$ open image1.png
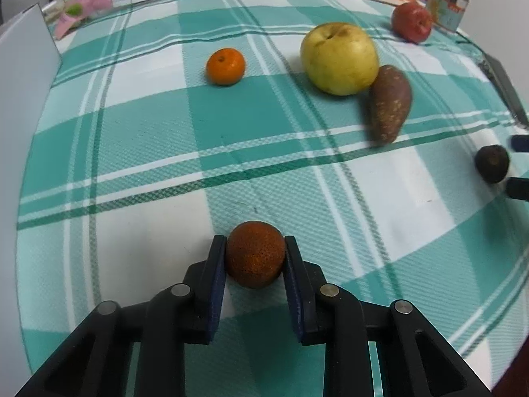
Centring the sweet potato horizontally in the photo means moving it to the left.
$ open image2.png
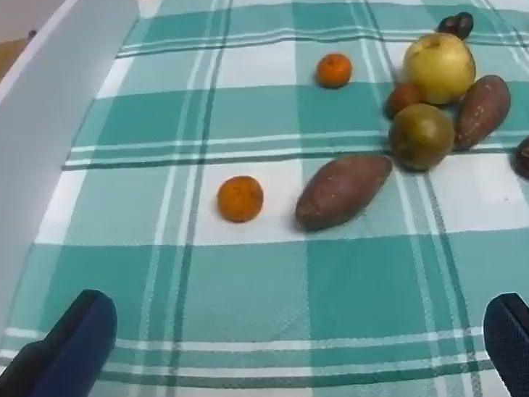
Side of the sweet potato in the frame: right.
